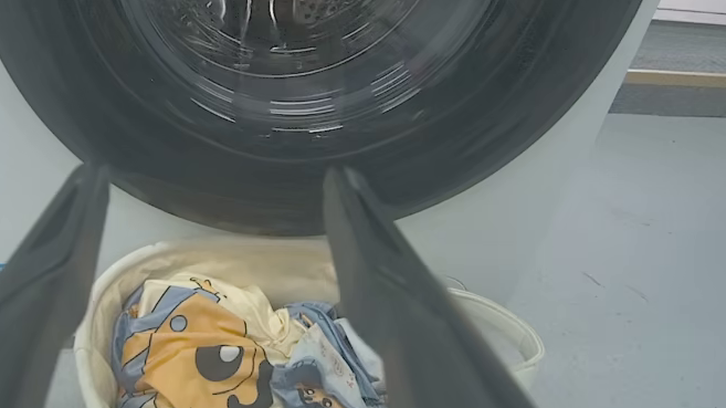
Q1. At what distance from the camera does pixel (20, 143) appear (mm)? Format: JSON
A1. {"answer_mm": 424}

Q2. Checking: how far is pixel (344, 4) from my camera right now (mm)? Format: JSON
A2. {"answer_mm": 459}

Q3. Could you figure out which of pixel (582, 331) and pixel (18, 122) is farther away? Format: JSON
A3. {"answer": "pixel (582, 331)"}

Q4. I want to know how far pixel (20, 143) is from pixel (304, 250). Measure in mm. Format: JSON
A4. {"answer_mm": 285}

